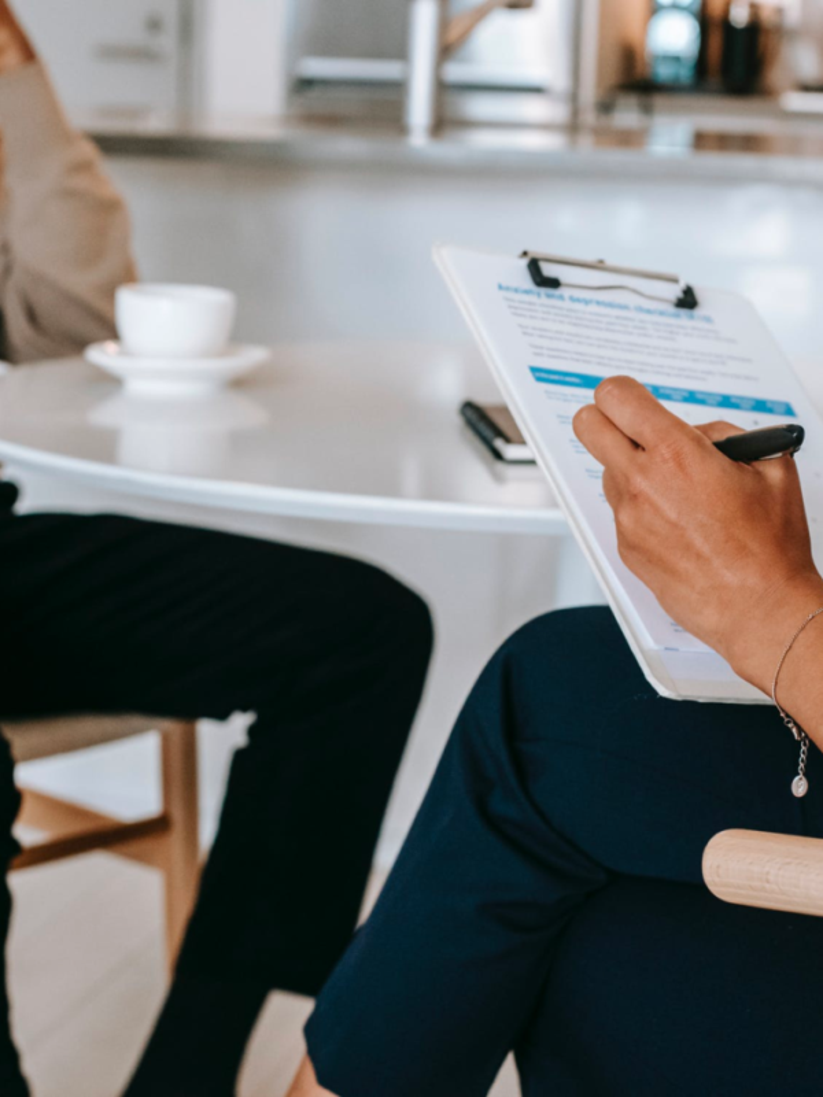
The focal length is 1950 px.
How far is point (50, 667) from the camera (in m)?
1.60
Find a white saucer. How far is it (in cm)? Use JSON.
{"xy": [176, 369], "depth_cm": 154.7}
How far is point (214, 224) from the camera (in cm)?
244.3
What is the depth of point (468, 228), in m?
2.39
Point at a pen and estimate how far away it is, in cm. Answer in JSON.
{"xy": [763, 443], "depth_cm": 108.5}
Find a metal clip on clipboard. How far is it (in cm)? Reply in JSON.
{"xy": [556, 283], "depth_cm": 129.9}
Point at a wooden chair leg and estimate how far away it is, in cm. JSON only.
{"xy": [180, 828], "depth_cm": 188.2}
